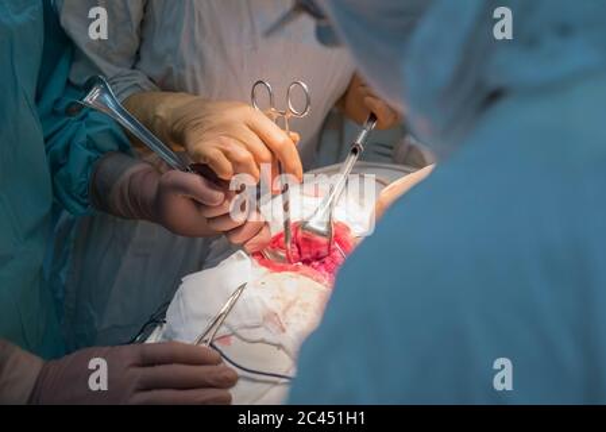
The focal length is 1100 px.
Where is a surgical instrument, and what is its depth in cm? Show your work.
Pixel: (286, 122)
Opposite edges: (289, 85), (289, 262)
Span in the image = 262 − 85 = 177 px
True span ≈ 19.7 cm
Distance = focal length × true span / span in the image = 1100 × 19.7 / 177 = 122.4 cm
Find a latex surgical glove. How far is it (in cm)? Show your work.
Pixel: (135, 377)
Opposite edges: (38, 380), (235, 374)
Span in the image = √((235 − 38)² + (380 − 374)²) = 197 px
True span ≈ 18.3 cm
Distance = focal length × true span / span in the image = 1100 × 18.3 / 197 = 102.2 cm
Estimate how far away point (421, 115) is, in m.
0.726
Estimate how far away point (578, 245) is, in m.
0.666
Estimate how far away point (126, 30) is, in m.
1.220
